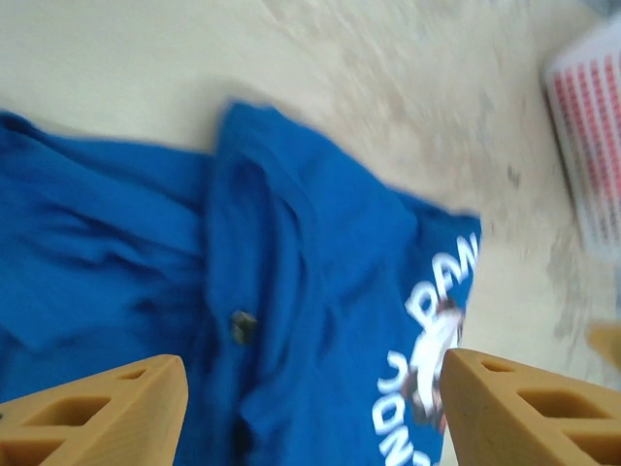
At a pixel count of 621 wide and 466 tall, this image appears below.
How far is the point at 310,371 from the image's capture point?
0.761 feet

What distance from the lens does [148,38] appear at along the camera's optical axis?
213 mm

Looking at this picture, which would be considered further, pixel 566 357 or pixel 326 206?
pixel 566 357

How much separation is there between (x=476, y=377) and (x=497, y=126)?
0.408 m

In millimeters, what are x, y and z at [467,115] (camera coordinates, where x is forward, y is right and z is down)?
(383, 164, -118)

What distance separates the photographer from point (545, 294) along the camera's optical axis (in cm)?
47.3

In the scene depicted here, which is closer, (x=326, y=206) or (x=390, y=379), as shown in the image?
(x=326, y=206)

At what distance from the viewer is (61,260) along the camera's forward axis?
0.590 feet

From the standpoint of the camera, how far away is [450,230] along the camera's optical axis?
0.303 m

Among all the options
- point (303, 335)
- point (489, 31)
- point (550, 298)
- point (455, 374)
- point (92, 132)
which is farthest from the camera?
point (550, 298)

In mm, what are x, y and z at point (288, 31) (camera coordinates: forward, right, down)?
(265, -13, -140)

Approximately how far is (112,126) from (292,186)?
0.102 meters

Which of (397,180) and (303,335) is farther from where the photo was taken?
(397,180)

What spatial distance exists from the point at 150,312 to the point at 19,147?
99 mm

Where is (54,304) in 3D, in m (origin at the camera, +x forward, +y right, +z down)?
(0.178, -0.120, 0.035)

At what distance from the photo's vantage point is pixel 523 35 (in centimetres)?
44.8

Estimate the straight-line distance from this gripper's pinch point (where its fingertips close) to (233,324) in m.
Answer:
0.126

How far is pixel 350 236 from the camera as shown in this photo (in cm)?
25.0

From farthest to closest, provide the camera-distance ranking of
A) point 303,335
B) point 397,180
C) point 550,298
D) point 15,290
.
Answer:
point 550,298 → point 397,180 → point 303,335 → point 15,290

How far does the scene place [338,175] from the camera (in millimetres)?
244

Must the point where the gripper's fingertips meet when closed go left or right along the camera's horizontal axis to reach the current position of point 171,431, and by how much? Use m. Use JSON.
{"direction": "left", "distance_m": 0.032}

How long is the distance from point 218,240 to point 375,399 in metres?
0.158

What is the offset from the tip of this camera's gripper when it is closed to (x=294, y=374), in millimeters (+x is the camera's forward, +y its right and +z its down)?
(129, -8, 51)

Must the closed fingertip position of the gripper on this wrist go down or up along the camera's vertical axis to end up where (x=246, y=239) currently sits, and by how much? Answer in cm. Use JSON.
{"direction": "up", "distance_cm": 2.9}

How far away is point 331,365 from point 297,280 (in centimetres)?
6.7

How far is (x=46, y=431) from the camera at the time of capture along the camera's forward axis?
6.0 cm

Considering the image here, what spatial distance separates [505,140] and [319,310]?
1.063ft
